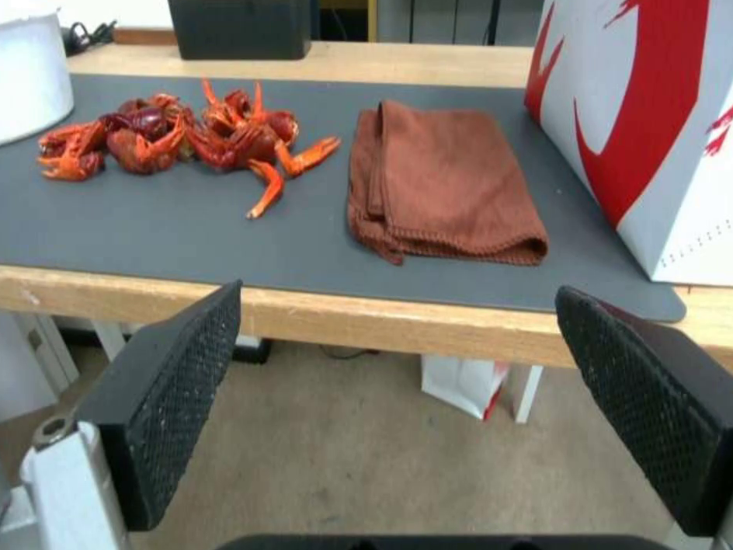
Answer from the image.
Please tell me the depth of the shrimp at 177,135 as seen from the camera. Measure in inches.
13.6 in.
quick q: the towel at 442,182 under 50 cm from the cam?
Yes.
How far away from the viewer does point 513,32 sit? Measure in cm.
244.8 cm.
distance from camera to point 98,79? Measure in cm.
58.9 cm.
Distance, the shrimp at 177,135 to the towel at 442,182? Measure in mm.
241 mm.
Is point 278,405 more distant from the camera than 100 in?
No.
